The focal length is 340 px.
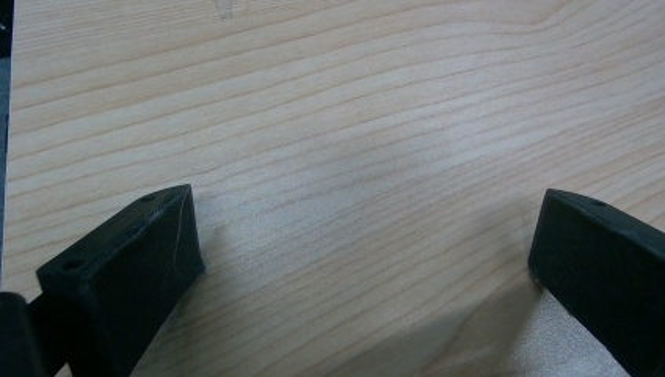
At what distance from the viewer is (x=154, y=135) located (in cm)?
11.5

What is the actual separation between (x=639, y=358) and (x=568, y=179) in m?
0.060

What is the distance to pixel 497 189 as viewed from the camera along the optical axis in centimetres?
10.7

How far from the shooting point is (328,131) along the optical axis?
0.116 meters

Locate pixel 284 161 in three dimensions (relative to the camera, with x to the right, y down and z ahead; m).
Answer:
(-0.016, -0.009, 0.111)

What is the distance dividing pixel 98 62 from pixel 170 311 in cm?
10.7

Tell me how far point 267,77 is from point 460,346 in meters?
0.107

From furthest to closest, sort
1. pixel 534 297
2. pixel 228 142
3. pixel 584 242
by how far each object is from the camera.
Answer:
pixel 228 142 > pixel 534 297 > pixel 584 242

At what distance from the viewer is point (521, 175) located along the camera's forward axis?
4.31 inches

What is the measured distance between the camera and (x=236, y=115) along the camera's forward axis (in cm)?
11.8

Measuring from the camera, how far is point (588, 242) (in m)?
0.071

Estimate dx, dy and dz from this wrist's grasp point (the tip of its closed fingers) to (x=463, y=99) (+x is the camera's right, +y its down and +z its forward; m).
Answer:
(0.037, -0.039, 0.007)

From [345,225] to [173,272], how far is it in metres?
0.049

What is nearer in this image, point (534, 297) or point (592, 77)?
point (534, 297)

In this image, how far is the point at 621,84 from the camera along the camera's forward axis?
124mm

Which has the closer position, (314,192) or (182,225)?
(182,225)

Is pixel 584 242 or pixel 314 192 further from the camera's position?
pixel 314 192

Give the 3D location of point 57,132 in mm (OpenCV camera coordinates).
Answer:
(-94, -19, 115)

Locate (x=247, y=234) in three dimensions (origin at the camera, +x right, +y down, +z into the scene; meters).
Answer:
(-0.026, 0.014, 0.102)

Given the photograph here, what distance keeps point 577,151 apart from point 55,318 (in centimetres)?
14.3

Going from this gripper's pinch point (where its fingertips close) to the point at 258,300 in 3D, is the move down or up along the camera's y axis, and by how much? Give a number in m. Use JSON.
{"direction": "down", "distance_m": 0.024}

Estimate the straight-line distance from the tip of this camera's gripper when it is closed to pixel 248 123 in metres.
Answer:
0.049

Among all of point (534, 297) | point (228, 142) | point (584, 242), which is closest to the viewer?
point (584, 242)

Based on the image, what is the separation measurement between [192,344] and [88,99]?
0.094 metres

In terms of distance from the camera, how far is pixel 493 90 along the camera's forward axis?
0.402 ft

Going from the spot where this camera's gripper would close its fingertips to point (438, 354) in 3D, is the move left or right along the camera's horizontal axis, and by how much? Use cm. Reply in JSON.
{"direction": "right", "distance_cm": 1.8}

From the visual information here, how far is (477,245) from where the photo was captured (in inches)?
3.96
